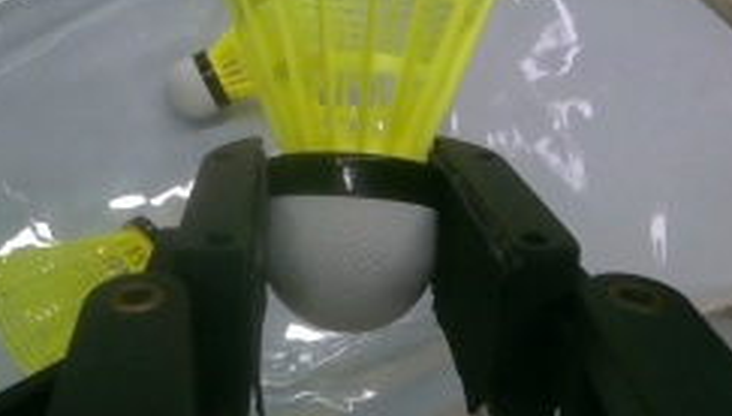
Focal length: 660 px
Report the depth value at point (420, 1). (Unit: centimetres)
9 cm
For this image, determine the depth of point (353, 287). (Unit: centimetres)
9 cm
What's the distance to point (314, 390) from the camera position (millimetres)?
285 mm
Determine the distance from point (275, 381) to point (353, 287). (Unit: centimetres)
20 cm
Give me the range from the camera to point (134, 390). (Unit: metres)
0.06 m
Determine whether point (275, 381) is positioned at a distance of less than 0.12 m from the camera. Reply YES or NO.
NO
